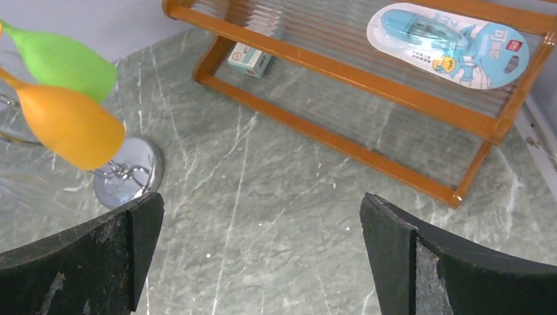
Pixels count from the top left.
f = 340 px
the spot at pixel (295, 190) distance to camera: 53 cm
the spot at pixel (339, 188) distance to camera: 51 cm
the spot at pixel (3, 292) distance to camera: 6 cm
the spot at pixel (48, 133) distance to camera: 37 cm
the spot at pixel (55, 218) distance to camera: 67 cm
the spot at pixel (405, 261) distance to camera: 10 cm
